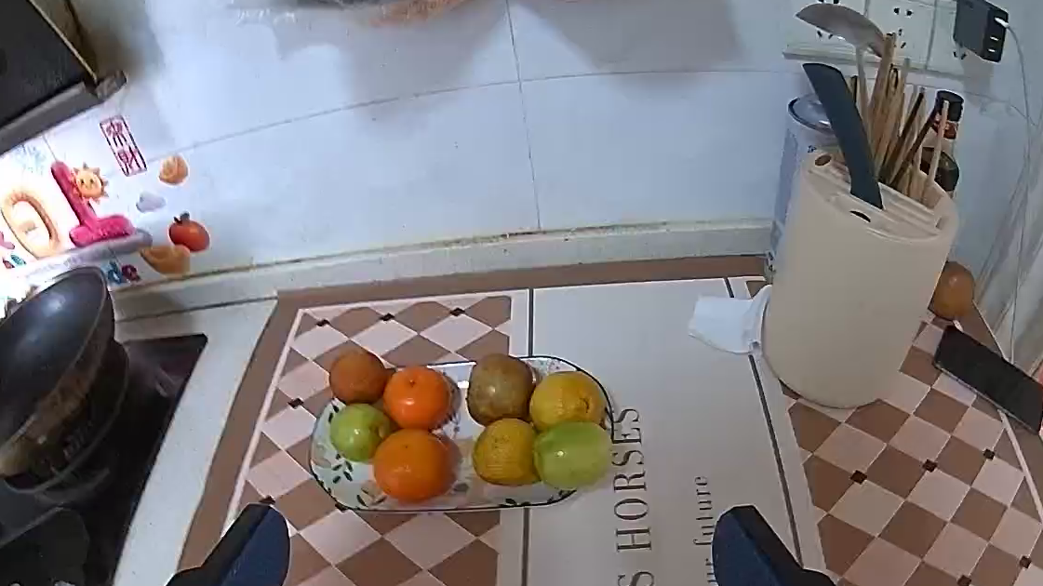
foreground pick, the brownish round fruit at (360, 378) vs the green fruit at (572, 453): The green fruit.
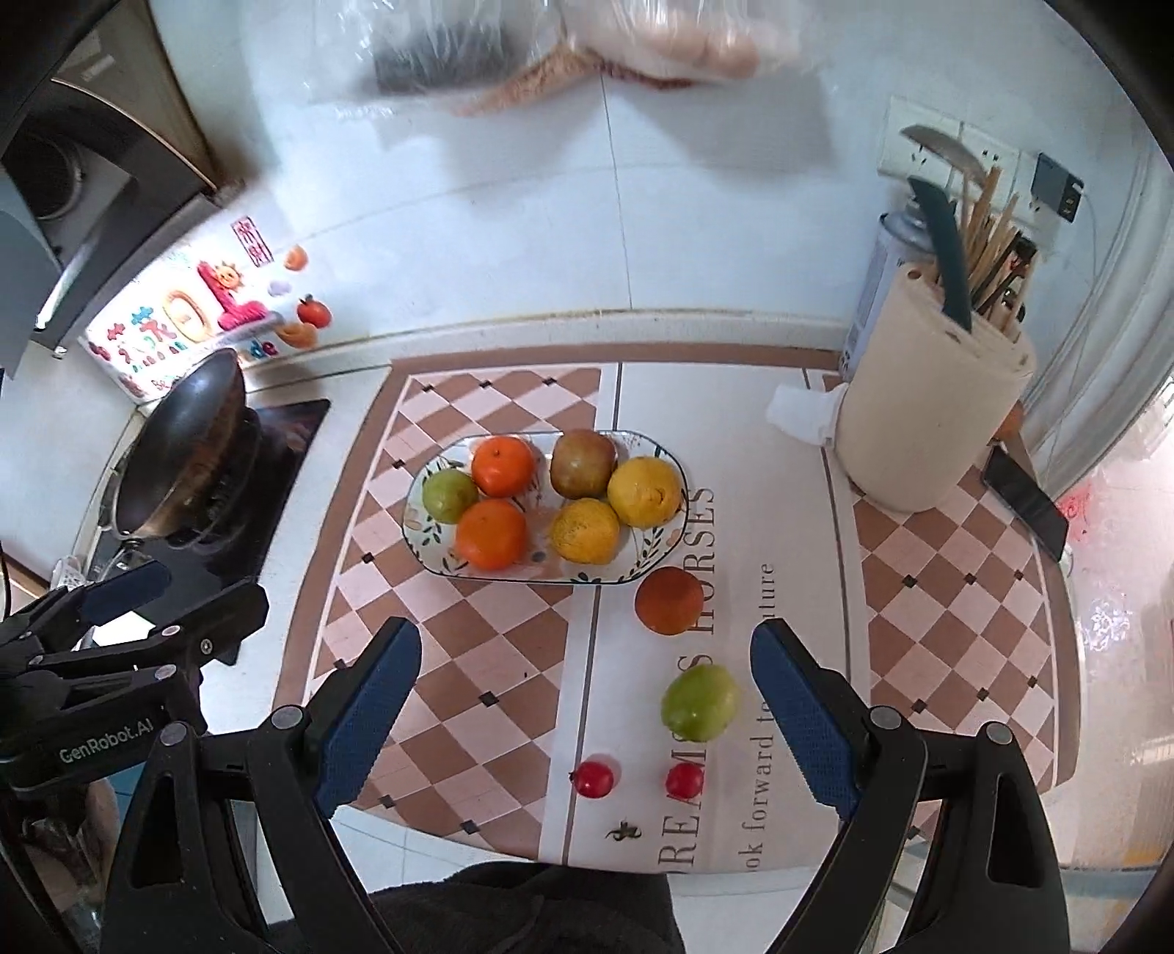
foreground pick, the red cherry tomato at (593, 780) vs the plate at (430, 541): The red cherry tomato.
